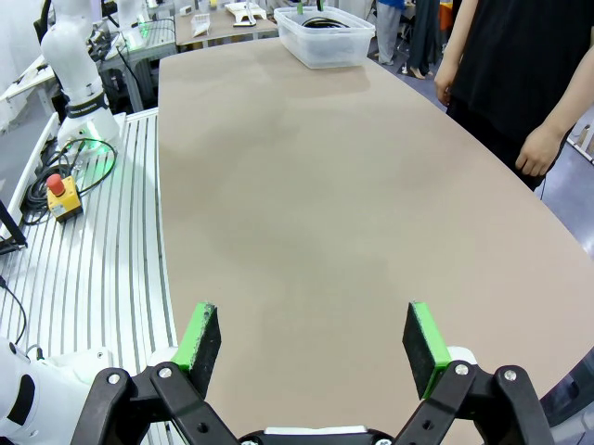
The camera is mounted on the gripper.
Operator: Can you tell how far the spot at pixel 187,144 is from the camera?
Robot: 22.9 in.
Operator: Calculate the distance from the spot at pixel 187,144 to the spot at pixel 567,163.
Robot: 113.7 in.
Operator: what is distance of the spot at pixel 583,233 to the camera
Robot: 62.8 in.
